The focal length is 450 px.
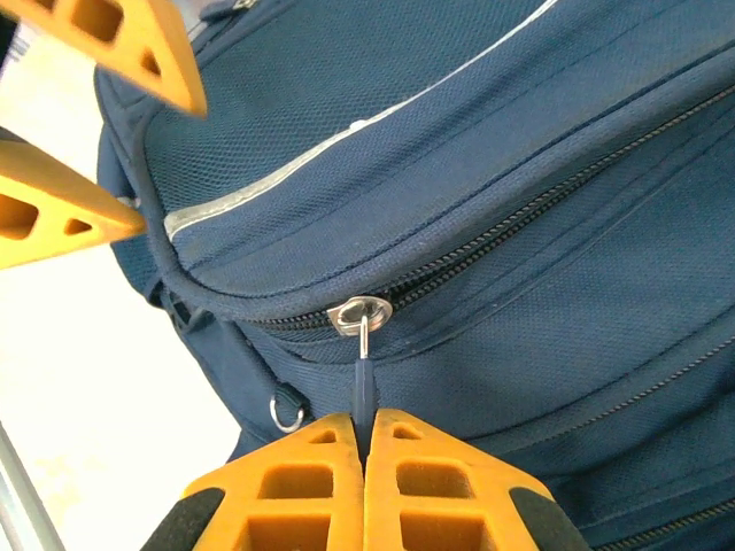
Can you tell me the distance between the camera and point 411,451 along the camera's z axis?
7.4 centimetres

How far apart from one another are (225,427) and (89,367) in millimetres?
127

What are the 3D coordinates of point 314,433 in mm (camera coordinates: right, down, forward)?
(-9, 29, 82)

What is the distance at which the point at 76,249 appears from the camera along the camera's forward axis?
4.78 inches

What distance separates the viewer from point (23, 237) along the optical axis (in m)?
0.118

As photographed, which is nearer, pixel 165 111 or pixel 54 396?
pixel 165 111

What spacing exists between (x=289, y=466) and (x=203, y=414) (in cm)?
20.8

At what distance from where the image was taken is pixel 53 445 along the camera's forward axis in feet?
0.964

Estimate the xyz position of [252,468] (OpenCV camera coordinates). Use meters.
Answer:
(-0.017, 0.030, 0.069)

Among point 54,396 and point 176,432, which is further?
point 54,396

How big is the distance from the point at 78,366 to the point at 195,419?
11.5 cm

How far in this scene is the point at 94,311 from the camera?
323 mm

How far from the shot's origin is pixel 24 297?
361 mm

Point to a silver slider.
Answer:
[358, 310]

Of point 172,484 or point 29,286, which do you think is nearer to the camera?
point 172,484

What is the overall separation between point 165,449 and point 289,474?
224 millimetres

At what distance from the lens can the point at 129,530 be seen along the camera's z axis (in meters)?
0.250

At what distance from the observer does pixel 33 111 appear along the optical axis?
1.523 ft
